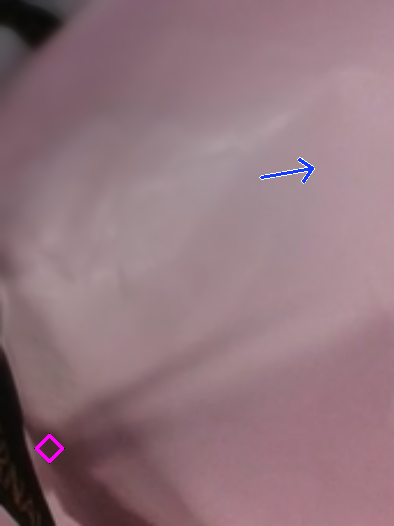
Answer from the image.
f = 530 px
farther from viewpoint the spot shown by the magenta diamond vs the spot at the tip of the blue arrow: The spot shown by the magenta diamond.
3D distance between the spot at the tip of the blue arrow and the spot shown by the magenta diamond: 10.7 cm.
